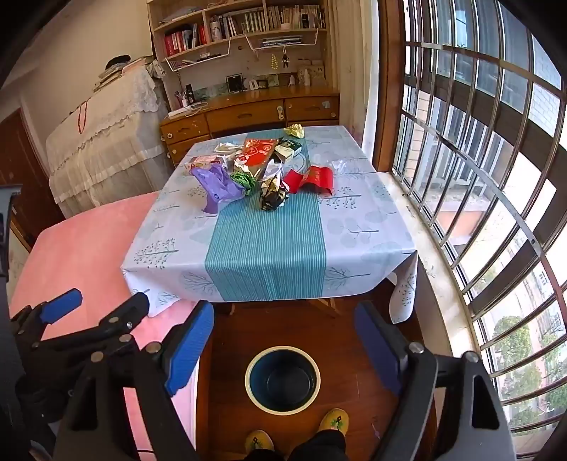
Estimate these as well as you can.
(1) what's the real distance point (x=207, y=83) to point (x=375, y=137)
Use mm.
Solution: about 1369 mm
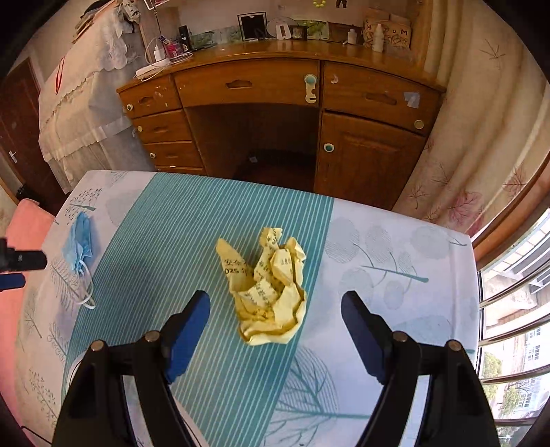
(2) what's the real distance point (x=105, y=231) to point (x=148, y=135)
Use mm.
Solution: about 810 mm
